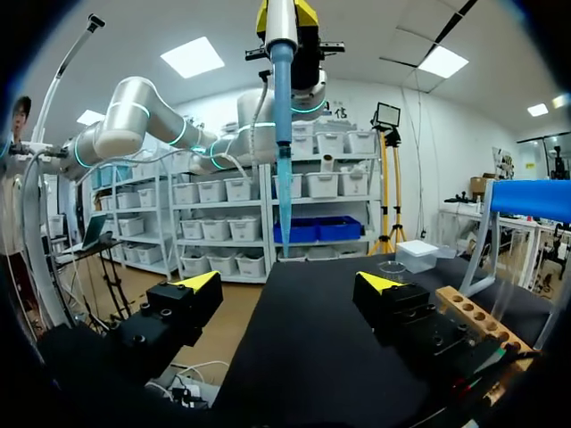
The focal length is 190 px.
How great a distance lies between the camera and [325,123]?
2.22m

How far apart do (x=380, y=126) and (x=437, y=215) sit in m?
1.73

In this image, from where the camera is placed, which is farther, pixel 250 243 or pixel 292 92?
pixel 250 243

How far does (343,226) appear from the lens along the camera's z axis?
5.646 feet

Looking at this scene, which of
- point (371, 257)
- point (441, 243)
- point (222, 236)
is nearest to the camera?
point (371, 257)

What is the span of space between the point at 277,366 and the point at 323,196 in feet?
5.29

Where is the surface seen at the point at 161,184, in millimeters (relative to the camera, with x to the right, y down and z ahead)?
(-1740, -325, 2115)

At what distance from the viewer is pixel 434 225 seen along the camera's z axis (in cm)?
217.0

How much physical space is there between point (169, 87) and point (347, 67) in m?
2.45

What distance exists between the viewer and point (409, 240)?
2206mm

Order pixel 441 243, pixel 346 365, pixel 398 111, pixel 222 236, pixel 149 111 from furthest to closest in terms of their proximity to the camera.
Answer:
pixel 441 243 → pixel 222 236 → pixel 398 111 → pixel 149 111 → pixel 346 365

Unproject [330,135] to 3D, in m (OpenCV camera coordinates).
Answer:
(0.415, -0.725, 1.767)

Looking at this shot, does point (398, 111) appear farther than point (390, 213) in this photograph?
No

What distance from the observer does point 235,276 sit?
1.95 meters

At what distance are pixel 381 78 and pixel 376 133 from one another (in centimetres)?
124.4

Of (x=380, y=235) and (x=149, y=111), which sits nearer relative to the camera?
(x=149, y=111)

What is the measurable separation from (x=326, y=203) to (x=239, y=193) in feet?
3.55

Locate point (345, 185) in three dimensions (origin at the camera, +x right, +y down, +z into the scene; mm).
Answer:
(544, -223, 1753)

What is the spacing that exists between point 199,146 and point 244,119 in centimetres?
31.4

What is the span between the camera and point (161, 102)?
0.35 metres

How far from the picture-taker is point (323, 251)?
2.02 meters

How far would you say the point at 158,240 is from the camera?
2013mm

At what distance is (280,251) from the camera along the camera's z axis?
6.876ft
